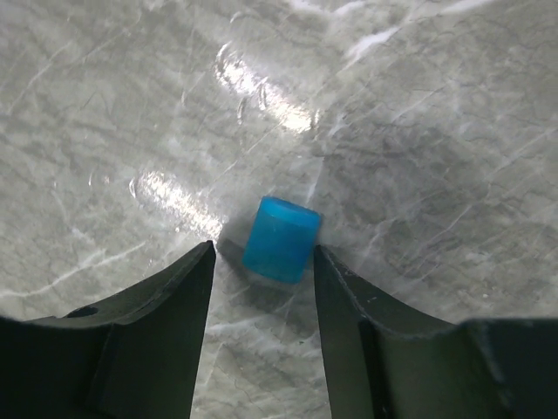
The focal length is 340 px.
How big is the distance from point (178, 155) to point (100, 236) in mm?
59

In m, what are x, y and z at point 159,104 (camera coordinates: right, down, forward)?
(-0.053, -0.048, 0.152)

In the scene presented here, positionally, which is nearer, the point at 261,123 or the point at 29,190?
the point at 261,123

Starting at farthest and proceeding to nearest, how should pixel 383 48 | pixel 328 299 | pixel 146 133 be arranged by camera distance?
1. pixel 146 133
2. pixel 383 48
3. pixel 328 299

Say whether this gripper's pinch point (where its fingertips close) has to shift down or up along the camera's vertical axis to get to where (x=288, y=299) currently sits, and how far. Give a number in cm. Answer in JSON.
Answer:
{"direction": "down", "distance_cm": 2.3}

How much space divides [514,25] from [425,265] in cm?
9.8

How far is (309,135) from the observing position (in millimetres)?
144

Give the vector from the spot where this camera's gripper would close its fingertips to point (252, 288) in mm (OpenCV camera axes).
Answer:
(-6, 18, 12)

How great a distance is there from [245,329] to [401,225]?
3.47 inches

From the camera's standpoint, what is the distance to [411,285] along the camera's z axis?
14.9 cm

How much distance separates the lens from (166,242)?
16.4 centimetres

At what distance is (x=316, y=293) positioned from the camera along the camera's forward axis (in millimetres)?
135

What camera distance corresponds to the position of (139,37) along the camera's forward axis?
0.485ft

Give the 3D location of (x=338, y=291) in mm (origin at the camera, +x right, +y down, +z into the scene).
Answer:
(17, 22, 93)

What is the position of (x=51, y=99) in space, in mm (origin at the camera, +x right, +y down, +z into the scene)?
(-107, -53, 160)

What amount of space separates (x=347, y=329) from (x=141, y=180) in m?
0.12

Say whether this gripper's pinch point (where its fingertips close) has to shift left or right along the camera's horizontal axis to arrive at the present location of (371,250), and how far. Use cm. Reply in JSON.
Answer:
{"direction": "right", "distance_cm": 4.7}

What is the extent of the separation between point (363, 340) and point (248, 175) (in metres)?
0.10

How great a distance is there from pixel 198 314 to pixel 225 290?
0.05m

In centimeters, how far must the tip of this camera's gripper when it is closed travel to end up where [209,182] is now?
4.0

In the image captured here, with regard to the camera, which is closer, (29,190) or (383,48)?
(383,48)

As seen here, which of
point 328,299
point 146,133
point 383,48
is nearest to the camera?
point 328,299

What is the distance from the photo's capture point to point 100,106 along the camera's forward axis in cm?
15.6

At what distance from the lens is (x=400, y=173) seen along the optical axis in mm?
141

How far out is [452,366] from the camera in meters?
0.04

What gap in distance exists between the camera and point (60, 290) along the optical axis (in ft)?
0.59
